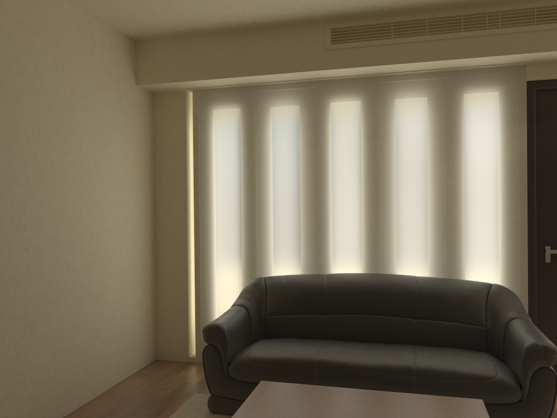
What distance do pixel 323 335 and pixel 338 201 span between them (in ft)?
3.79

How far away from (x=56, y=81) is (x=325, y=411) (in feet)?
9.19

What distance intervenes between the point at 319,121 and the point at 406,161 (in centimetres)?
83

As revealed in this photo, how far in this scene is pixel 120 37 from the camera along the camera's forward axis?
4.17m

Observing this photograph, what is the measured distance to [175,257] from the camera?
4.65m

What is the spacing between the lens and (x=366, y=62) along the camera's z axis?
388 centimetres

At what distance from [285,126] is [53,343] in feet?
8.33

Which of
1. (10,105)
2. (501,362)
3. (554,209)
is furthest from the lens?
(554,209)

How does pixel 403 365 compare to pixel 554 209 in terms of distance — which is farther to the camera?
pixel 554 209

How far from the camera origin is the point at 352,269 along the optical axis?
4207 millimetres

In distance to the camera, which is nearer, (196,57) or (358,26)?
(358,26)

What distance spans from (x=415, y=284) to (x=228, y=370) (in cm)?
156

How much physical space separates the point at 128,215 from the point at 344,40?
2417mm

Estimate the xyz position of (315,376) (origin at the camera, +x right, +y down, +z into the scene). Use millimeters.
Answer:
(249, 1123, 3229)

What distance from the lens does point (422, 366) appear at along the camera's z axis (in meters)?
3.11

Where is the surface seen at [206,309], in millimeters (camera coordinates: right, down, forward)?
(-675, 952, 4552)

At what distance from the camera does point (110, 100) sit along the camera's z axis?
402cm

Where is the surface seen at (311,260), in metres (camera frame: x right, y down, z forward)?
(0.30, 0.46, 4.30)

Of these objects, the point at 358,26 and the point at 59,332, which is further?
the point at 358,26

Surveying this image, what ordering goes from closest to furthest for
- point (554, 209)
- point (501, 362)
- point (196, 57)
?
1. point (501, 362)
2. point (554, 209)
3. point (196, 57)

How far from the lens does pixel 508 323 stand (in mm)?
3444

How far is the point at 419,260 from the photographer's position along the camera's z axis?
4063 millimetres

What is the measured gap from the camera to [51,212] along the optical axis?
3335 mm
